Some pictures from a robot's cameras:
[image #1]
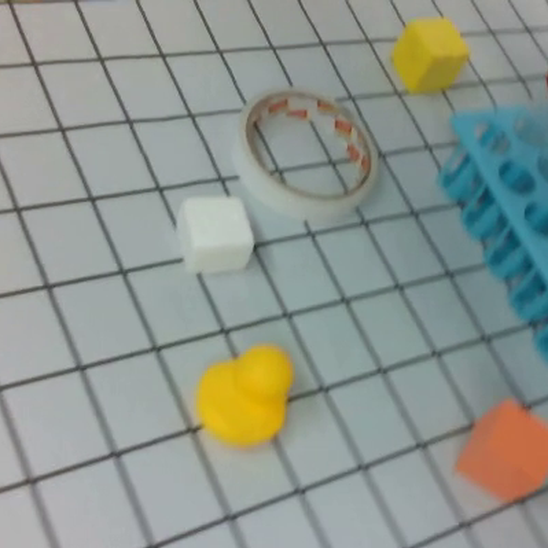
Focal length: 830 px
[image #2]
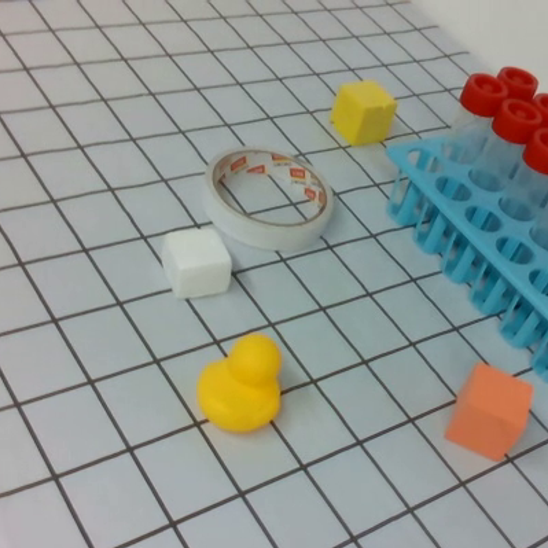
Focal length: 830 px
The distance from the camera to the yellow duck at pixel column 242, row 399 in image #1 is 40.9 centimetres.
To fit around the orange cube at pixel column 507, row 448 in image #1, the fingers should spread 4.6 centimetres.
